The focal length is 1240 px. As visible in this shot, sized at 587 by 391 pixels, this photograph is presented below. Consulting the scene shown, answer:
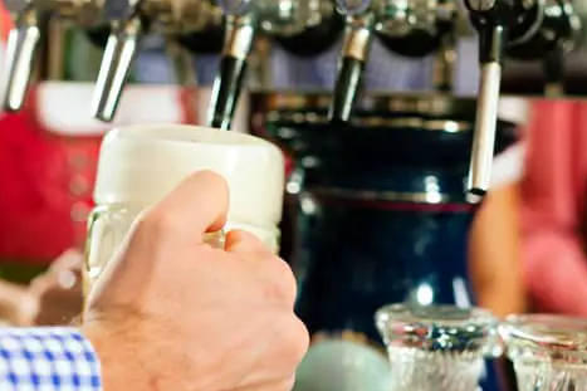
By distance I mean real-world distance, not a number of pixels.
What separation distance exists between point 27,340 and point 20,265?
1.45 m

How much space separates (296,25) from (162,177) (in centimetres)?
25

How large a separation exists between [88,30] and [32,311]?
0.76 feet

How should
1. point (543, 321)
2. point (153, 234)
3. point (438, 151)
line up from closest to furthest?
point (153, 234) < point (543, 321) < point (438, 151)

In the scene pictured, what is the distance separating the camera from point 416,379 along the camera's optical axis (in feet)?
2.39

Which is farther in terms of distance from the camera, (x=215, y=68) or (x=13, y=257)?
(x=13, y=257)

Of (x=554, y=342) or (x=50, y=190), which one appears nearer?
(x=554, y=342)

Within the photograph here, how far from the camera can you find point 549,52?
82cm

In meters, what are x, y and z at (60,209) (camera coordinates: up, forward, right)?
(-0.02, 2.00, -0.38)

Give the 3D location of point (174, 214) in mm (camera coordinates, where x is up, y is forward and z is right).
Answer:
(-9, 607, -59)

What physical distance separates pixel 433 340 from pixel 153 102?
1340mm

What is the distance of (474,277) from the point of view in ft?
5.91

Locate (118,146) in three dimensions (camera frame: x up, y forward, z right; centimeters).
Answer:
(3, 66, -9)

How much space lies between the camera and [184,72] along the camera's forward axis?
0.94 metres

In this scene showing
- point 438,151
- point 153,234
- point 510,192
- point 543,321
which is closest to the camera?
point 153,234

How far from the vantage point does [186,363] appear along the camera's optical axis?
0.60 meters

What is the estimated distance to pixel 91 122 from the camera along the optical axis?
6.59 feet

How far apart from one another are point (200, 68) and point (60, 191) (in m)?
1.12

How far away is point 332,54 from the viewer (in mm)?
881

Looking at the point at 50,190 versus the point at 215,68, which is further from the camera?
the point at 50,190

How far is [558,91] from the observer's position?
84 centimetres

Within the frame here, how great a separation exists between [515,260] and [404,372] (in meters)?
1.15

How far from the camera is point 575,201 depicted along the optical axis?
2.34 meters
